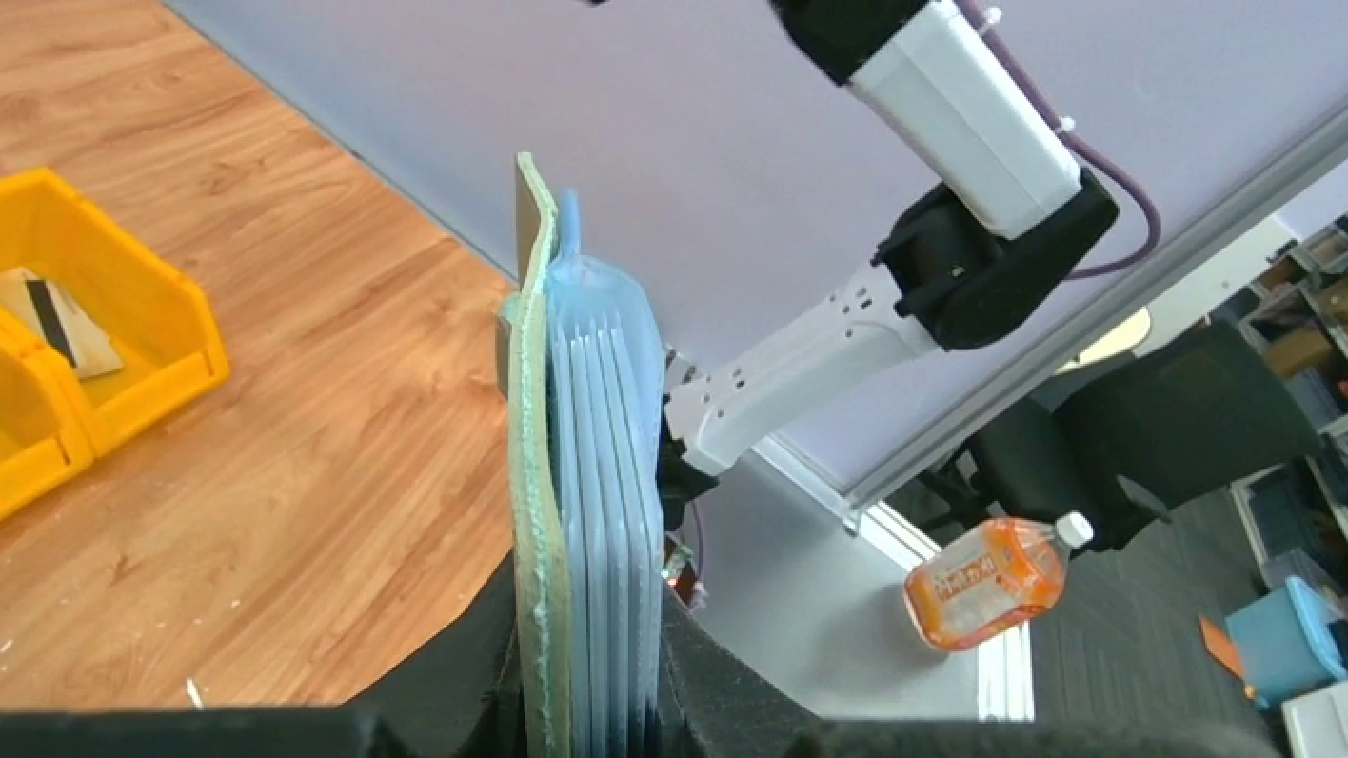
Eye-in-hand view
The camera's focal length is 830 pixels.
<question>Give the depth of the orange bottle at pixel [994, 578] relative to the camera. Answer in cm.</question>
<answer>84 cm</answer>
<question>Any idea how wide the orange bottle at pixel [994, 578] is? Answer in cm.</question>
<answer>11 cm</answer>
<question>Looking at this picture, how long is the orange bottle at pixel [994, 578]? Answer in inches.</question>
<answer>8 in</answer>
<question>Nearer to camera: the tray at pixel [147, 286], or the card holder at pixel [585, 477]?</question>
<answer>The card holder</answer>
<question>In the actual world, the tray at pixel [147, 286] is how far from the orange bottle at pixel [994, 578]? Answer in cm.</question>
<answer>81 cm</answer>
